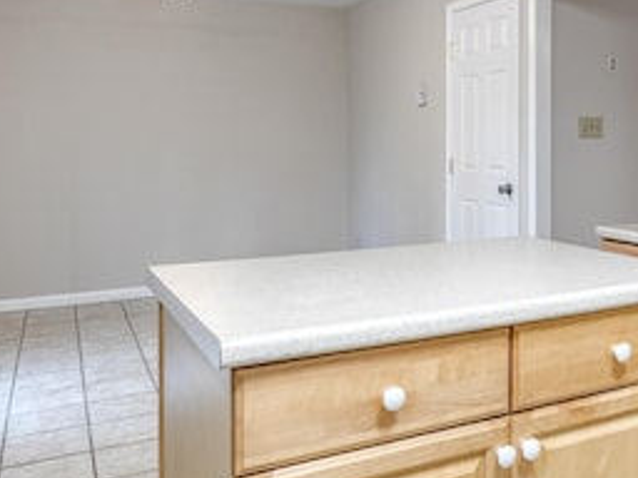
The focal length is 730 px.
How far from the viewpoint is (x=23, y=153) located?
5618 mm

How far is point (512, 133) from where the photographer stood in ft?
12.9

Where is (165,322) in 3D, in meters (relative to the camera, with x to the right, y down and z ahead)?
(-0.29, 0.16, 1.57)

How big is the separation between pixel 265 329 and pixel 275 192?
5.16 metres

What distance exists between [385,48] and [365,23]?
1.53 feet

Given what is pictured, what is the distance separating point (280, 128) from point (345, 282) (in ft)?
15.9

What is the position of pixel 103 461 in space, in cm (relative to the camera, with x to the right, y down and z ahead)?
(-80, 84, 312)

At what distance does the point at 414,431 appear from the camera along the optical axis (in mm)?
1184

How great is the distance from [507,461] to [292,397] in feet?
1.29

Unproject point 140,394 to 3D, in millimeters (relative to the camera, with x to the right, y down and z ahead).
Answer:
(-825, 728, 3850)

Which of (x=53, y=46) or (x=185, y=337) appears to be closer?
(x=185, y=337)

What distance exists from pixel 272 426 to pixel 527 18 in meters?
3.24

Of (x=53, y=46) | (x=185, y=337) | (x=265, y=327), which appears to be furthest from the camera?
(x=53, y=46)

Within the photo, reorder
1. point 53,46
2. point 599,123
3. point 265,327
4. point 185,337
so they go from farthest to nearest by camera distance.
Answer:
point 53,46, point 599,123, point 185,337, point 265,327

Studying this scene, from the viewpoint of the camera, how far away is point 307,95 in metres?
6.20

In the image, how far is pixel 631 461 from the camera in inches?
52.5

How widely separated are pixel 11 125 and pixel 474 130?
335cm

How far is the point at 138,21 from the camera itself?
569 cm

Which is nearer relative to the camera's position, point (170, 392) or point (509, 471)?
point (509, 471)

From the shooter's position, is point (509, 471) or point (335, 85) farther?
point (335, 85)

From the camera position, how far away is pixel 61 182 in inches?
225

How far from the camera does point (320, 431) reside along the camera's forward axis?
113cm

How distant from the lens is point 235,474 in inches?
43.5
